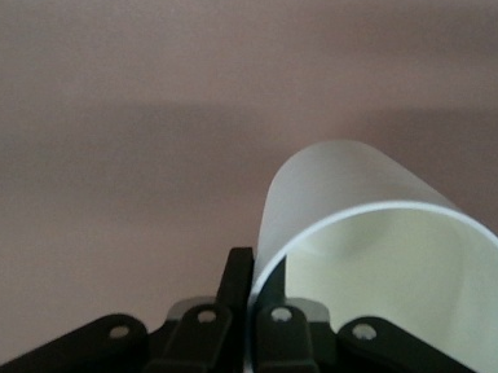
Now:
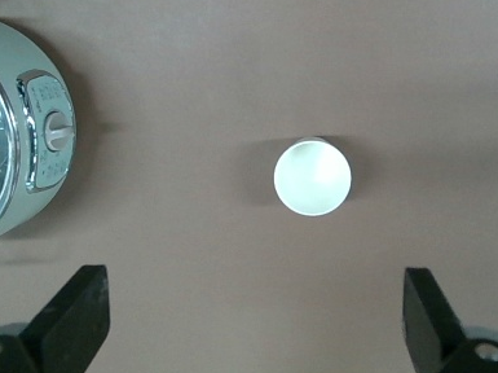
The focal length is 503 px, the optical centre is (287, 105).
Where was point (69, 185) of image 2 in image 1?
out of view
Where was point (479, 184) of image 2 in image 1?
out of view
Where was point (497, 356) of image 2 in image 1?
on the gripper
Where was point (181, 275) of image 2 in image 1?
out of view
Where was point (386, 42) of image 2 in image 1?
[418, 19]
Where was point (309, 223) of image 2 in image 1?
hidden
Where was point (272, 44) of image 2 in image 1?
[192, 2]
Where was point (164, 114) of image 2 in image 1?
out of view
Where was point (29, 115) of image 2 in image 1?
out of view
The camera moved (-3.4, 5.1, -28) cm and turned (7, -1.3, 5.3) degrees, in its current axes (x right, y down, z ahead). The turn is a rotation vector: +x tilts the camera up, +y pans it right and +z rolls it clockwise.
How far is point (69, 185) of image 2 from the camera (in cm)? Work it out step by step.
In image 1: out of view, so can't triangulate
Depth by eye ≈ 59.8 cm
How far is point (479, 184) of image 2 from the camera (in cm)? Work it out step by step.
In image 1: out of view, so can't triangulate
Depth by eye ≈ 58.3 cm
